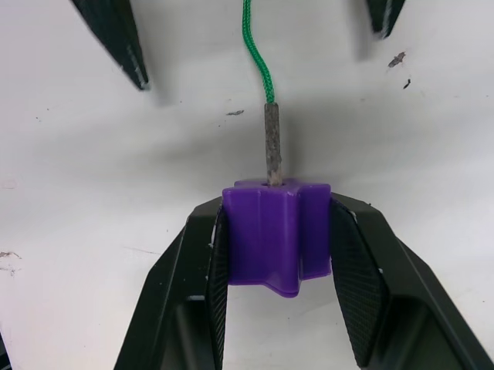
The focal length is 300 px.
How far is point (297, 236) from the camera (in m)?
0.08
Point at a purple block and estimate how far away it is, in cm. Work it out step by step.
Position in the image: (279, 225)
Opposite edges: (276, 187), (276, 292)
Size in pixels = 292 - 187 = 105 px
Actual size ≈ 2.9 cm
Depth = focal length × actual size / size in pixels = 300 × 2.9 / 105 = 8.3 cm
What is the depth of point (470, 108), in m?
0.11
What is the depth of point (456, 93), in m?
0.11
